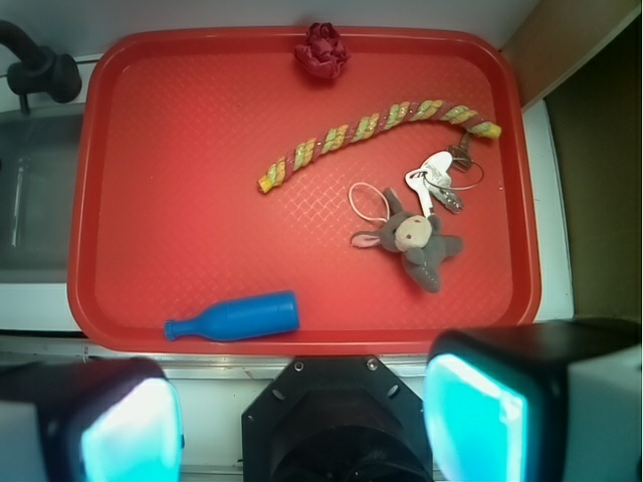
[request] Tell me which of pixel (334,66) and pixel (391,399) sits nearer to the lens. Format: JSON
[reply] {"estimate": "pixel (391,399)"}
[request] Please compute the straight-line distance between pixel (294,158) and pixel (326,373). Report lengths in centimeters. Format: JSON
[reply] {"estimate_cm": 18.3}
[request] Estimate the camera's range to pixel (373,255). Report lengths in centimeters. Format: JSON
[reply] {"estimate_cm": 29.4}
